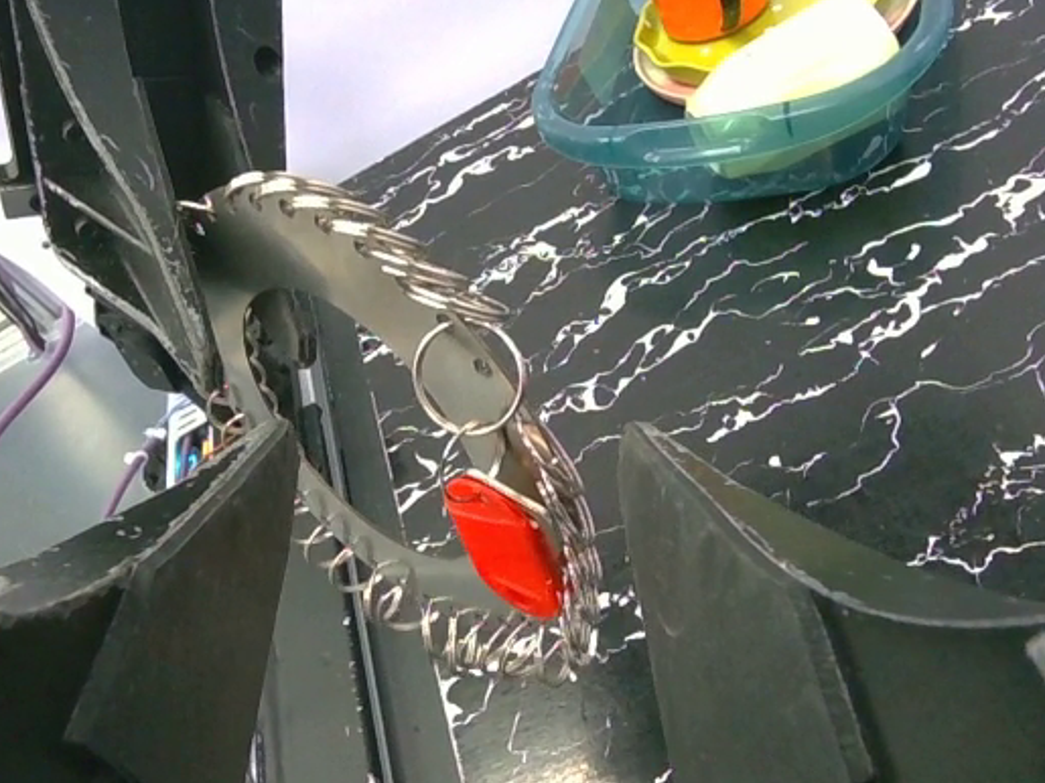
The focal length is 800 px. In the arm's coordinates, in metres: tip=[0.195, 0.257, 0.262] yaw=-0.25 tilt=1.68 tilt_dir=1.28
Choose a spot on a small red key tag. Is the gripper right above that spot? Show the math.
Small red key tag: at (512, 556)
Where the gripper would land: (493, 491)
Error right in the picture ~ -0.003 m
Error up in the picture ~ -0.005 m
Picture right, in the arm's axes = (cos(yaw), sin(yaw)) = (cos(-0.25), sin(-0.25)) = (0.969, -0.247)
Picture up, in the arm's axes = (-sin(yaw), cos(yaw)) = (0.247, 0.969)
Move = error right * picture right + error up * picture up = -0.003 * (0.969, -0.247) + (-0.005) * (0.247, 0.969) = (-0.004, -0.004) m
Target = tip + move = (0.195, 0.257) + (-0.004, -0.004) = (0.191, 0.253) m
Distance to move = sqrt((-0.004)**2 + (-0.004)**2) = 0.006 m
Lined up (within 0.02 m)? 0.006 < 0.02, so yes
